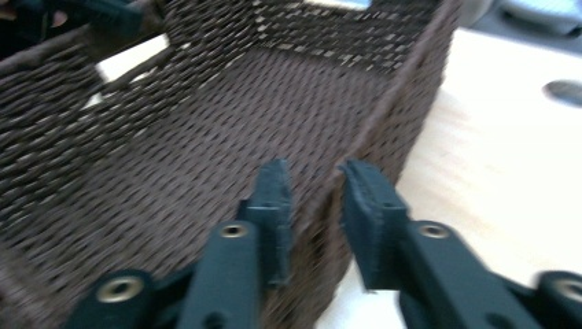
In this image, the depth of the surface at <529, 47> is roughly 38.5 centimetres.
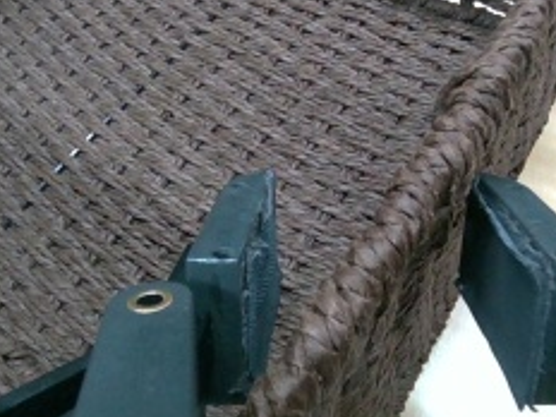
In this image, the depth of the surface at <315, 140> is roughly 23.1 centimetres.
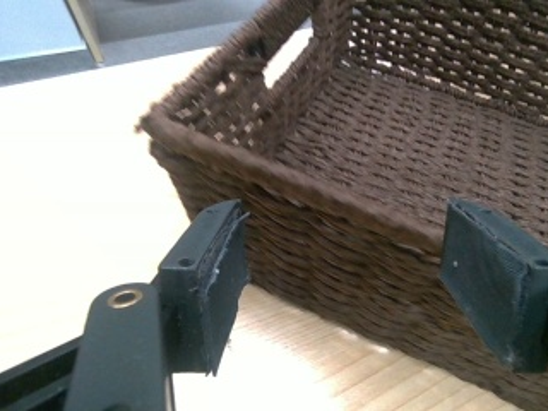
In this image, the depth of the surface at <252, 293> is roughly 23.6 centimetres.
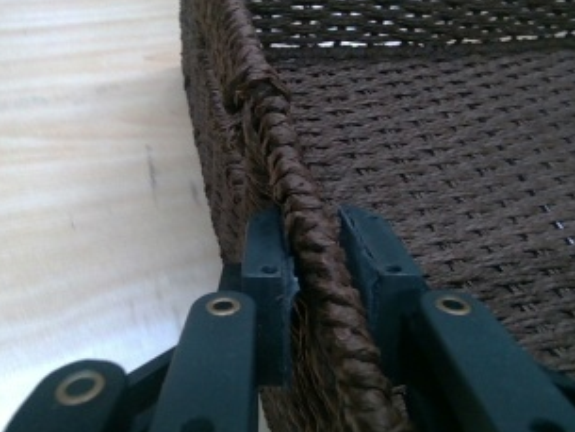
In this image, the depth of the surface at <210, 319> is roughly 6.7 centimetres.
